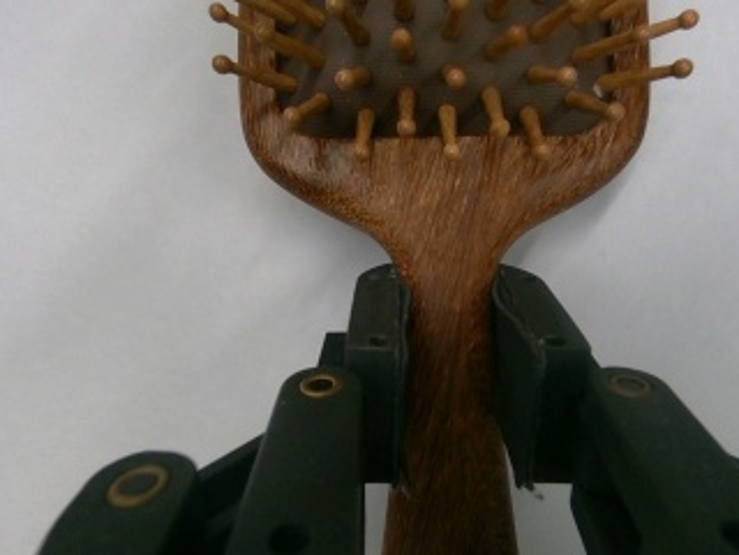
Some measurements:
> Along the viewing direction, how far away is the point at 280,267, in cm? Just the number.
12.2
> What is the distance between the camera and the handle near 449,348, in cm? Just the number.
8.6
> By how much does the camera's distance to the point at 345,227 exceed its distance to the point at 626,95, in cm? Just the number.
3.6
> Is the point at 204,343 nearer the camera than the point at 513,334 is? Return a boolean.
false
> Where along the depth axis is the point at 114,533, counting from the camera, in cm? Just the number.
5.1
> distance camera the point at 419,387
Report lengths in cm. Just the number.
8.6
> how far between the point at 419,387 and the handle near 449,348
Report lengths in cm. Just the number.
0.8
